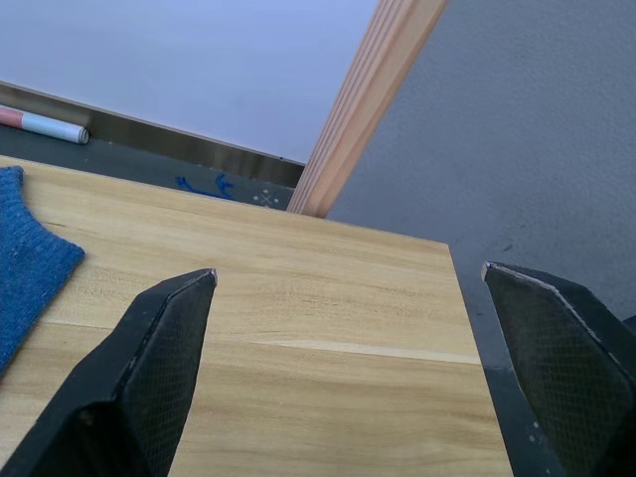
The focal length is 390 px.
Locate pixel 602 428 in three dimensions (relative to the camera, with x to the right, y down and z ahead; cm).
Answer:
(4.6, 3.1, 6.3)

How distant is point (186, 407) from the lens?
0.269 ft

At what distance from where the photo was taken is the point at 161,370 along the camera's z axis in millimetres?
70

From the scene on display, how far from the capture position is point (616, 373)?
6.0cm

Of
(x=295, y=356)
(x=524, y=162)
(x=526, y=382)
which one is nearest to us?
(x=526, y=382)

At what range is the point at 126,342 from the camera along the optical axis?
0.066 meters

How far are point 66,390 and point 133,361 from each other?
10 mm

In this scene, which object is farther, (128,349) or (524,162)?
(524,162)

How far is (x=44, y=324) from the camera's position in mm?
174

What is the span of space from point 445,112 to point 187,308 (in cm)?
47.3

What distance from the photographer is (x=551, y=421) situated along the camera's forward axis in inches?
3.01

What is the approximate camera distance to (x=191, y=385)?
0.279 ft

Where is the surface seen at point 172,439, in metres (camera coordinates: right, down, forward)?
(-0.028, 0.039, 0.074)

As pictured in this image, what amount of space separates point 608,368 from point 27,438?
0.289ft

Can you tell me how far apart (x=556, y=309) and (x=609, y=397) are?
1.8 centimetres

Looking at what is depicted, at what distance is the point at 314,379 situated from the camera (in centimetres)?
20.0

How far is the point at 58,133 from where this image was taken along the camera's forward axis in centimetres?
87.7

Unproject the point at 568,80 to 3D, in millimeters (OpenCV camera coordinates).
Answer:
(288, -179, 441)

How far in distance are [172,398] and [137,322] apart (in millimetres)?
17

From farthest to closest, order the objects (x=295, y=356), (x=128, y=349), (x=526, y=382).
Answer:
1. (x=295, y=356)
2. (x=526, y=382)
3. (x=128, y=349)

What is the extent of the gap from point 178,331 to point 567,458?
0.254ft

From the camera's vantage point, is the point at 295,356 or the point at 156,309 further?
the point at 295,356
